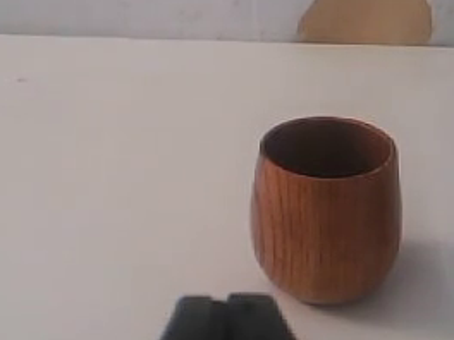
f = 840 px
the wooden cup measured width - 7.2 centimetres
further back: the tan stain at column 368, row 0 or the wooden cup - the tan stain
